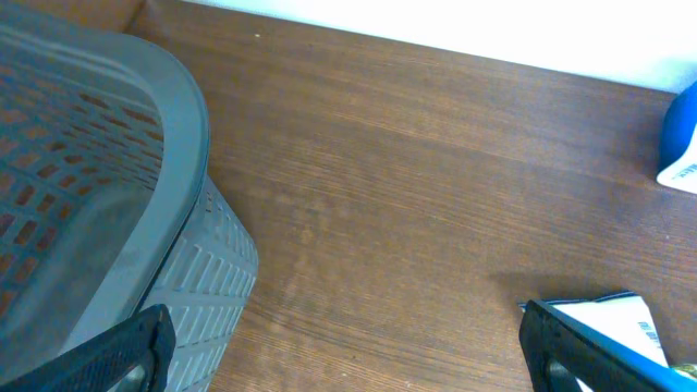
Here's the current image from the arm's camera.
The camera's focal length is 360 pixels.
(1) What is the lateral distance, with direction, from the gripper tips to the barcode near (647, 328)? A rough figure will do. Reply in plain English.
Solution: Best guess: 30 cm right.
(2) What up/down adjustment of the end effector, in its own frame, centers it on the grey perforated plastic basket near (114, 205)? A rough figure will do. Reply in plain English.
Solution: Move the gripper 12 cm down.
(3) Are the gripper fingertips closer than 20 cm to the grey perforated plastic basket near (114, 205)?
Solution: no
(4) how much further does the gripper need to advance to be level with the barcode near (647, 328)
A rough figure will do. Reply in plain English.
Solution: I'd say 19 cm.
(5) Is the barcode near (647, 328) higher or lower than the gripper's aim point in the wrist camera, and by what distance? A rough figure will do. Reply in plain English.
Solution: Go 20 cm down.
